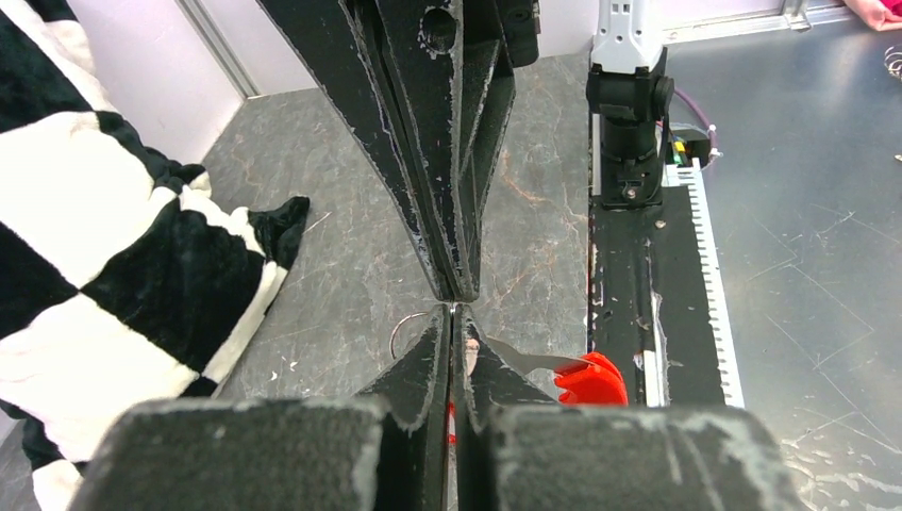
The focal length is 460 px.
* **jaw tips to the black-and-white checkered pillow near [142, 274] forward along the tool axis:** 198 millimetres
